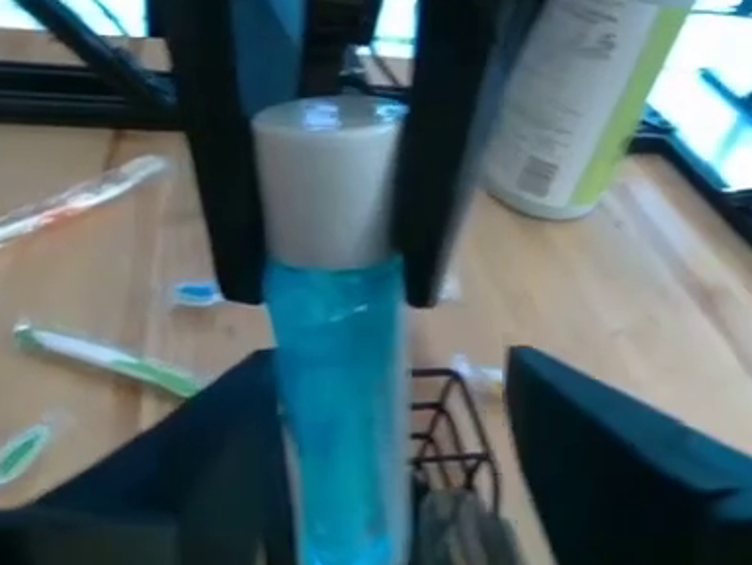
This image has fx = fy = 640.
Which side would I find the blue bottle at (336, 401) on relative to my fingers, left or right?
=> Left
